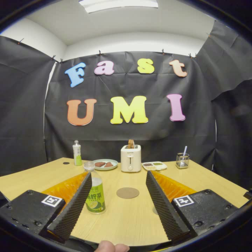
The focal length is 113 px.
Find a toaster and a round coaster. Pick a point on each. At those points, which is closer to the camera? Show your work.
Toaster: pixel (130, 159), depth: about 63.2 cm
Round coaster: pixel (128, 193), depth: about 37.7 cm
Depths: 37.7 < 63.2
Closer: round coaster
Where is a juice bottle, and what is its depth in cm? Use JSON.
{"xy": [95, 190], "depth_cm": 24.2}
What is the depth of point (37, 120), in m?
0.830
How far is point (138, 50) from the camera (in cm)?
102.1
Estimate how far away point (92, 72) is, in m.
1.038
